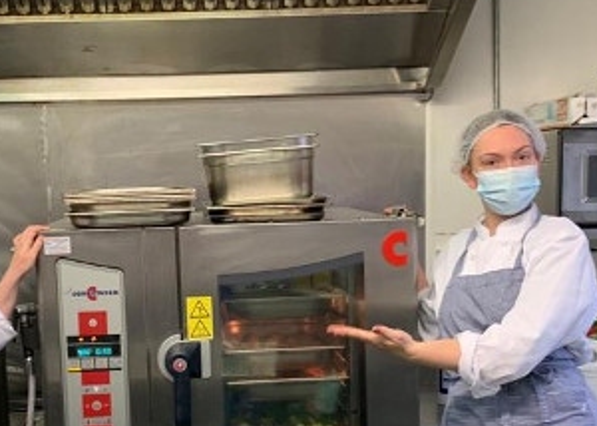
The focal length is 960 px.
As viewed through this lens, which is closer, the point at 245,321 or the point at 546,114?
the point at 245,321

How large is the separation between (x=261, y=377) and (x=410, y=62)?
1.21m

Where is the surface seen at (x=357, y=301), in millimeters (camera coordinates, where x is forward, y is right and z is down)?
(2458, 149, 227)

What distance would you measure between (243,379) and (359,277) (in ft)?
1.30

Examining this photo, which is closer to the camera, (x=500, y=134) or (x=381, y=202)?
(x=500, y=134)

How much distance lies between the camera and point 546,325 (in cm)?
216

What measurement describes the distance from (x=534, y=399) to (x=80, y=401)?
109cm

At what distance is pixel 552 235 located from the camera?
229 cm

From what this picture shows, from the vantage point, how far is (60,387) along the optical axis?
232 cm

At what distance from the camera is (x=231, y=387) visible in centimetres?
245

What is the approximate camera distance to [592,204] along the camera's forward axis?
2897 millimetres

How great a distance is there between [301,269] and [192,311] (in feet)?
0.97

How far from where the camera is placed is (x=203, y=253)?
2.37 m

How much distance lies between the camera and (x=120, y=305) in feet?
7.67

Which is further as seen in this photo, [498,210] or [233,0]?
[233,0]

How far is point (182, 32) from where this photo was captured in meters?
2.94

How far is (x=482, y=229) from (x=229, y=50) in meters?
1.04

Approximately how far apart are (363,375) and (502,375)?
0.45m

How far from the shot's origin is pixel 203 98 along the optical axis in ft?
10.2

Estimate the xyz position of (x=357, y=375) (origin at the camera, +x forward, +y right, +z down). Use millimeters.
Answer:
(2504, 153, 425)

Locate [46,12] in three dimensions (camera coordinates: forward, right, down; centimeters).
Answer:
(286, -75, -59)
